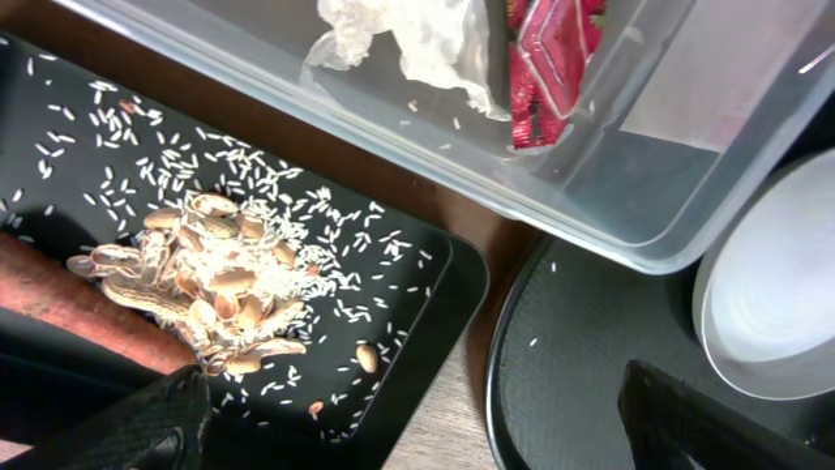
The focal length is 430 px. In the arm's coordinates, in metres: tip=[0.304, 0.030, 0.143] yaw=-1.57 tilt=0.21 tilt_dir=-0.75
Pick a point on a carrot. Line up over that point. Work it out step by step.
Carrot: at (72, 307)
Where the gripper would land: (378, 215)
Error right in the image ≈ -0.155 m
Error up in the image ≈ -0.039 m
Image right, in the arm's axes = (cos(yaw), sin(yaw)) = (cos(-1.57), sin(-1.57)) = (0.001, -1.000)
Image up, in the arm's axes = (-sin(yaw), cos(yaw)) = (1.000, 0.001)
Move = error right × image right + error up × image up = -0.155 × (0.001, -1.000) + (-0.039) × (1.000, 0.001) = (-0.039, 0.155) m
New position = tip + move = (0.304, 0.030) + (-0.039, 0.155) = (0.265, 0.185) m
Length of the move = √((-0.039)² + 0.155²) = 0.160 m
Lined up before moving (within 0.02 m)? 0.160 ≥ 0.02, so no
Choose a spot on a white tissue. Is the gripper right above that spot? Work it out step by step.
White tissue: at (406, 38)
Where the gripper would land: (378, 215)
Error right in the image ≈ 0.012 m
Error up in the image ≈ 0.088 m
Image right, in the arm's axes = (cos(yaw), sin(yaw)) = (cos(-1.57), sin(-1.57)) = (0.001, -1.000)
Image up, in the arm's axes = (-sin(yaw), cos(yaw)) = (1.000, 0.001)
Move = error right × image right + error up × image up = 0.012 × (0.001, -1.000) + 0.088 × (1.000, 0.001) = (0.088, -0.012) m
New position = tip + move = (0.304, 0.030) + (0.088, -0.012) = (0.392, 0.018) m
Length of the move = √(0.088² + (-0.012)²) = 0.089 m
Lined up (within 0.02 m)? 0.089 ≥ 0.02, so no
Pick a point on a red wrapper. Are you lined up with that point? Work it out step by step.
Red wrapper: at (555, 59)
Where the gripper would land: (378, 215)
Error right in the image ≈ 0.084 m
Error up in the image ≈ 0.081 m
Image right, in the arm's axes = (cos(yaw), sin(yaw)) = (cos(-1.57), sin(-1.57)) = (0.001, -1.000)
Image up, in the arm's axes = (-sin(yaw), cos(yaw)) = (1.000, 0.001)
Move = error right × image right + error up × image up = 0.084 × (0.001, -1.000) + 0.081 × (1.000, 0.001) = (0.081, -0.084) m
New position = tip + move = (0.304, 0.030) + (0.081, -0.084) = (0.385, -0.054) m
Length of the move = √(0.081² + (-0.084)²) = 0.117 m
Lined up (within 0.02 m)? 0.117 ≥ 0.02, so no
